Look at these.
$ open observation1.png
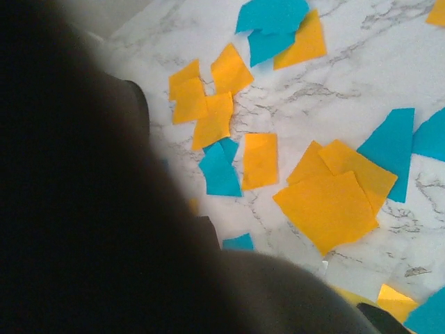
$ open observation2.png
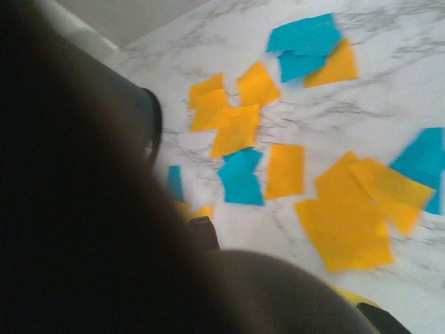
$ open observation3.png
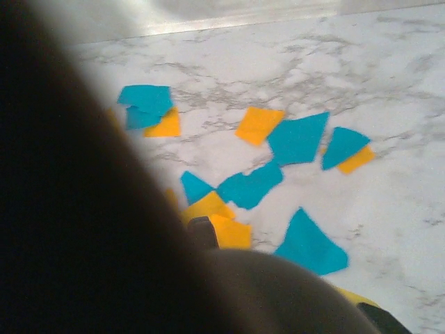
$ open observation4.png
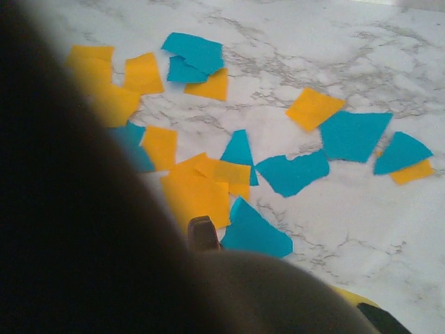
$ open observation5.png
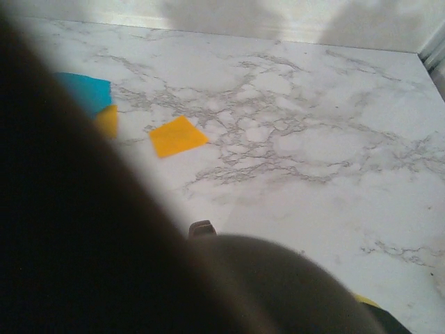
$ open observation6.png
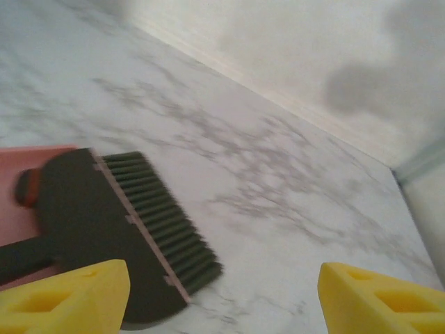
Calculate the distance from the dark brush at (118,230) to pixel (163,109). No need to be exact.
188 mm.
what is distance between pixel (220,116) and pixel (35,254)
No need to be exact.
288 mm.
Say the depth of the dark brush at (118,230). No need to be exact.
200 mm.
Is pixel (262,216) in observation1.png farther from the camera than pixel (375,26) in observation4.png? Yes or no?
No.
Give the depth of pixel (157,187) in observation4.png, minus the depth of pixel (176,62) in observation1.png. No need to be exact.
-101 mm.
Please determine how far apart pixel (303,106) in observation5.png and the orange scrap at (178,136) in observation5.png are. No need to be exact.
179 mm.
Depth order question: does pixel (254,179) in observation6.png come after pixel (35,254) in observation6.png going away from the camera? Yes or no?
Yes.
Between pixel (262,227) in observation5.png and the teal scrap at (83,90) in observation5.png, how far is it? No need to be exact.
277 mm.
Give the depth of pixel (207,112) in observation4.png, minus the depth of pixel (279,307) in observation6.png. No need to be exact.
73 mm.
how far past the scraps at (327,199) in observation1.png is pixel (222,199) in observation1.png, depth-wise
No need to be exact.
75 mm.
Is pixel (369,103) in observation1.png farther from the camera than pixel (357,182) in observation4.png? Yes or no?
No.
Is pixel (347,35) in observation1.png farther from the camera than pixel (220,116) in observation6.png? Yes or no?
No.
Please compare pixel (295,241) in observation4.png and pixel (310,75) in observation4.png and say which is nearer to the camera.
Pixel (295,241) in observation4.png.
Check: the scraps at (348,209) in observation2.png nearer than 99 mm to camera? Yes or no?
No.
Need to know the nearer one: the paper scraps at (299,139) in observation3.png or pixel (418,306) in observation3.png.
Pixel (418,306) in observation3.png.
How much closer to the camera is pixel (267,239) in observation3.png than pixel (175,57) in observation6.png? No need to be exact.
143 mm.
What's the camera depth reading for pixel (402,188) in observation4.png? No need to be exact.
285 mm.
